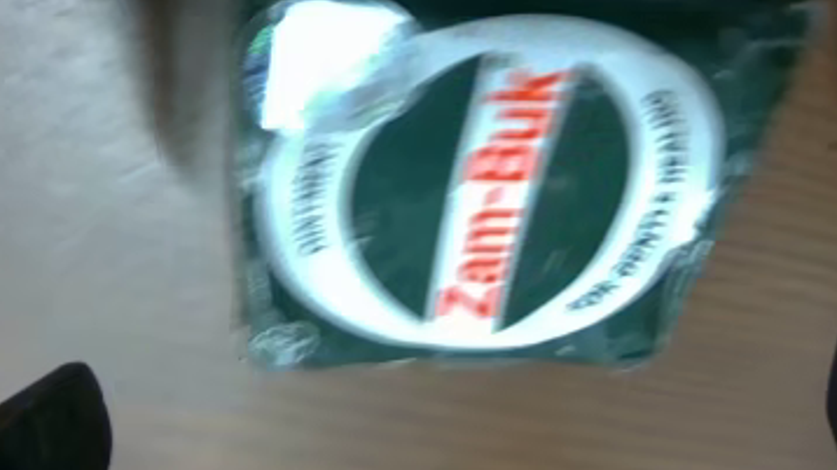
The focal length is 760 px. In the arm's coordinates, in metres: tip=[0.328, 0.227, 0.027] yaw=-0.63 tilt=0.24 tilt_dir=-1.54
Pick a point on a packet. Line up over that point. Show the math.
Packet: pixel (489, 195)
Going straight down, the gripper lands at: (435, 352)
Gap right in the picture ≈ 0.007 m
Gap up in the picture ≈ 0.028 m
Picture right, in the arm's axes = (cos(yaw), sin(yaw)) = (cos(-0.63), sin(-0.63)) = (0.808, -0.589)
Picture up, in the arm's axes = (-sin(yaw), cos(yaw)) = (0.589, 0.808)
Move = gap right × picture right + gap up × picture up = 0.007 × (0.808, -0.589) + 0.028 × (0.589, 0.808) = (0.022, 0.019) m
New position = tip + move = (0.328, 0.227) + (0.022, 0.019) = (0.350, 0.246) m
Distance to move = √(0.022² + 0.019²) = 0.029 m
Lined up to begin with (within 0.02 m)? 0.029 ≥ 0.02, so no
